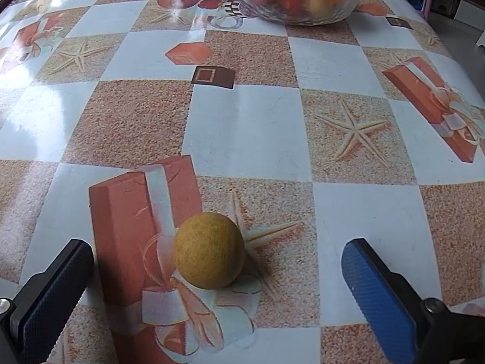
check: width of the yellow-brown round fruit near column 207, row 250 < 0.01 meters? no
